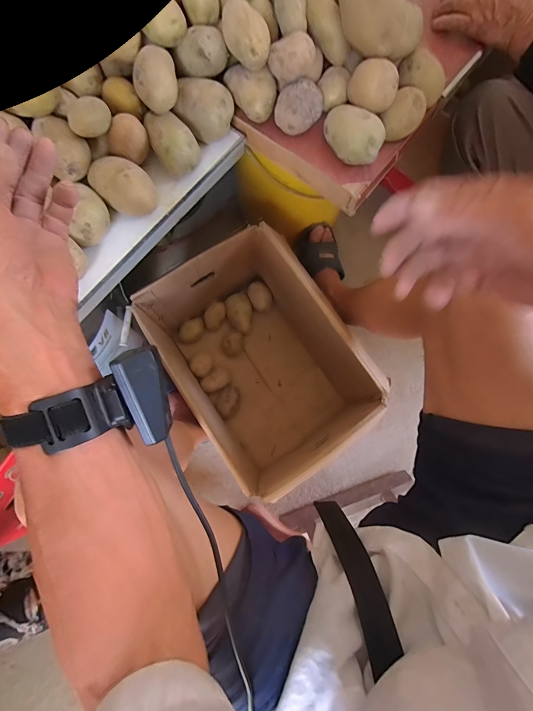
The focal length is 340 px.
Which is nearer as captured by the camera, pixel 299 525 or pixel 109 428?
pixel 109 428

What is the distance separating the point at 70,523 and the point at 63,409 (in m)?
0.072

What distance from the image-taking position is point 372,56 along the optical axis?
0.401 m

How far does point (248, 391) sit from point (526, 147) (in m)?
0.646

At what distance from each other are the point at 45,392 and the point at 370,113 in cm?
45.6

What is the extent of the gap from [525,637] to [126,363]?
308 mm

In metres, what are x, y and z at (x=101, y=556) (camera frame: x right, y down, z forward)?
(-0.105, 0.127, 0.214)

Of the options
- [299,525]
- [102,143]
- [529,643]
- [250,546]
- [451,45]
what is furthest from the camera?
[299,525]

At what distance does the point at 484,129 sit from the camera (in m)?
0.508

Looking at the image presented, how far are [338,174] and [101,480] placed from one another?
44.5 cm

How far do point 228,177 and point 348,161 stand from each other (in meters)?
0.466

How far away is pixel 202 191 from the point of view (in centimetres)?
47.0

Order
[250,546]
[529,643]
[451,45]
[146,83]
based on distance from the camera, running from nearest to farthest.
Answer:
[529,643]
[250,546]
[146,83]
[451,45]

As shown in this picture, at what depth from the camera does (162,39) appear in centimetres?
39.3

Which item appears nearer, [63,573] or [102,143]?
[63,573]

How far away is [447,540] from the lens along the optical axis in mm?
350

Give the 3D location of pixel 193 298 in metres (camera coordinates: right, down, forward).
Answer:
(-0.154, -0.121, 0.716)

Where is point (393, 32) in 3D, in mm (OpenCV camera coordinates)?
(143, -364, 381)

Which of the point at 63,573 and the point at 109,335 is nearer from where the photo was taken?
the point at 63,573

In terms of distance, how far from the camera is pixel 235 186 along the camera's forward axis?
0.826 metres

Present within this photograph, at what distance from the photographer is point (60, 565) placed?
21.0 centimetres

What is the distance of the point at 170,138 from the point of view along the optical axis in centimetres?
40.8

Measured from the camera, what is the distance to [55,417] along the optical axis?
211 millimetres
